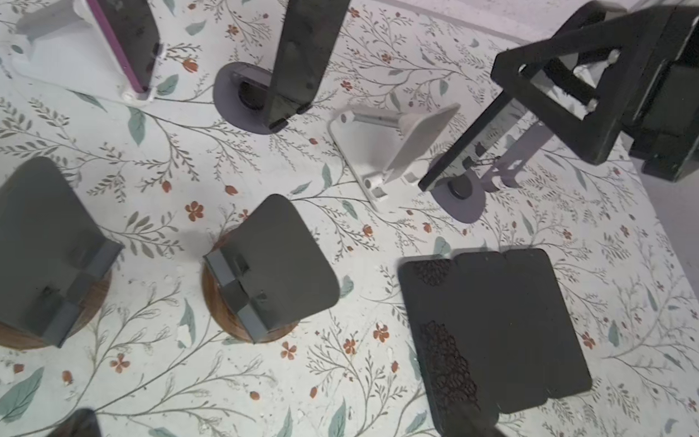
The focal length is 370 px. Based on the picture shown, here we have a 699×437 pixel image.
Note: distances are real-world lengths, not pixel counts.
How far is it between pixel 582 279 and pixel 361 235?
0.315 meters

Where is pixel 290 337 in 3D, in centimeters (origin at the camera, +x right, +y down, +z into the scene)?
(-5.2, 9.3, 31.0)

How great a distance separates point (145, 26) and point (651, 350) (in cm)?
66.6

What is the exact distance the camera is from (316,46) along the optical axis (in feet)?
0.995

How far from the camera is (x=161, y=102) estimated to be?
32.4cm

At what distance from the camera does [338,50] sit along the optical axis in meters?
0.472

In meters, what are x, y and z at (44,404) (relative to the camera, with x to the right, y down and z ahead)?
(-0.195, 0.112, 0.209)

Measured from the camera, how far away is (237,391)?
27.4 centimetres

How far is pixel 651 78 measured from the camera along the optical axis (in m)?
0.189

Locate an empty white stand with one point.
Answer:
[401, 139]

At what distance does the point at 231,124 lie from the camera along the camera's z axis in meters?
0.354

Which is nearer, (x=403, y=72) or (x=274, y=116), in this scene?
(x=274, y=116)

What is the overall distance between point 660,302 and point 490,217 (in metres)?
0.284

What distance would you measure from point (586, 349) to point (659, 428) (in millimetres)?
110

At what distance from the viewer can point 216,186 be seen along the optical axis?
1.060ft

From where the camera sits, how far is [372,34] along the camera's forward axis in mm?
516

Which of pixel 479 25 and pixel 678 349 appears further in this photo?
pixel 479 25

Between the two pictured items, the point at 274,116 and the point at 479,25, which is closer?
the point at 274,116
